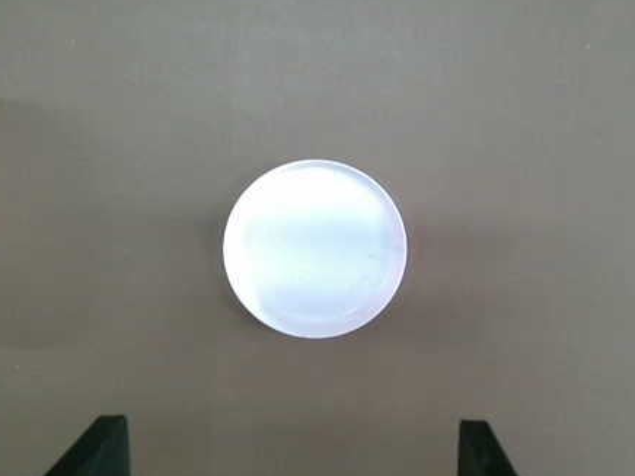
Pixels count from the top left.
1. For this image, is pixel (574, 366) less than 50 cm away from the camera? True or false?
false
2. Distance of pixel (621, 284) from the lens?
59.5 cm
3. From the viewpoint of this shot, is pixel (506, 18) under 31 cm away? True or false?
false
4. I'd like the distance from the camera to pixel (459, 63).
55.1 cm
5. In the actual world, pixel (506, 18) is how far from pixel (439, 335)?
33.3 cm
